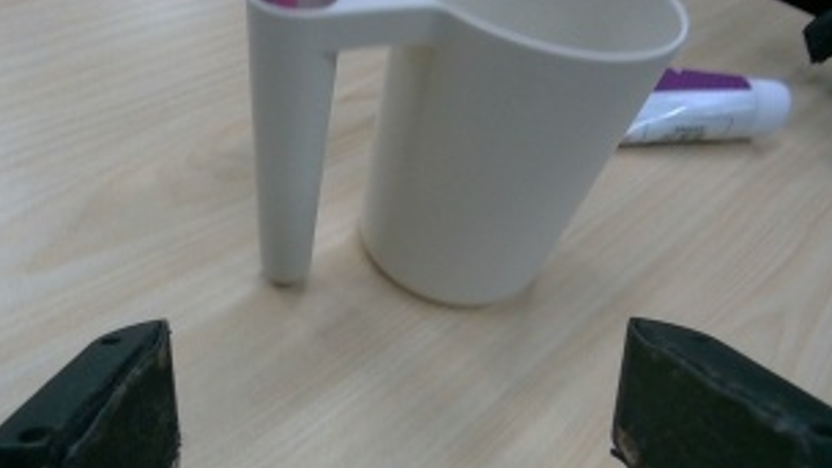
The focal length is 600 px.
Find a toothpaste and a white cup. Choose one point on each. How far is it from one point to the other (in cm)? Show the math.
Toothpaste: pixel (707, 105), depth ≈ 27.8 cm
White cup: pixel (529, 58), depth ≈ 13.4 cm
Gap across the image ≈ 13.3 cm
Depth gap = 27.8 - 13.4 = 14.4 cm
Straight-line distance = √(gap across the image² + depth gap²) = √(13.3² + 14.4²) = 19.6 cm
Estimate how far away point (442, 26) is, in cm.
14.0
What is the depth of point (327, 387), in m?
0.185
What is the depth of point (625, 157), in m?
0.284
